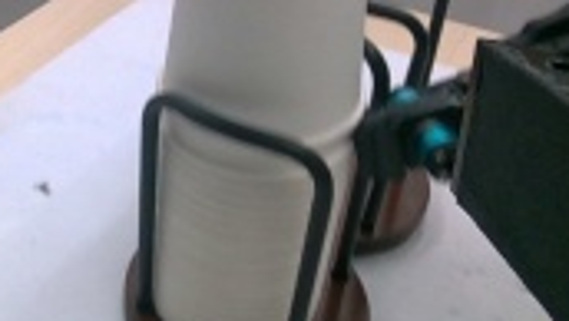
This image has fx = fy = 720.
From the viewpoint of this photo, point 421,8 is 82 in away.
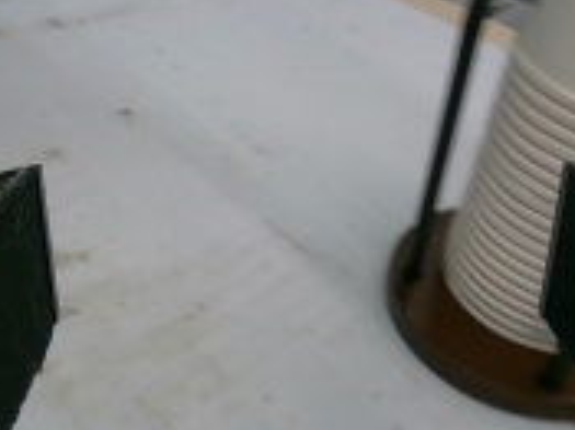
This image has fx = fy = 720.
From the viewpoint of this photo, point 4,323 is 4 in away.
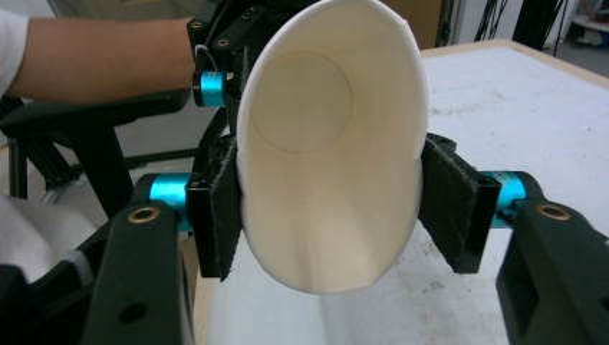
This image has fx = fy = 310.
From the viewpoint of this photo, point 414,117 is 4 in away.
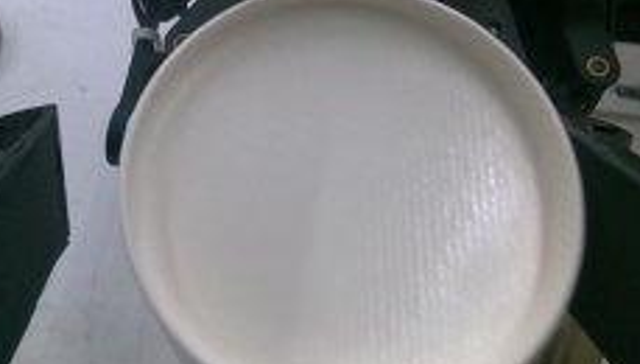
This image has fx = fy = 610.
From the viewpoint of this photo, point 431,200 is 3 in away.
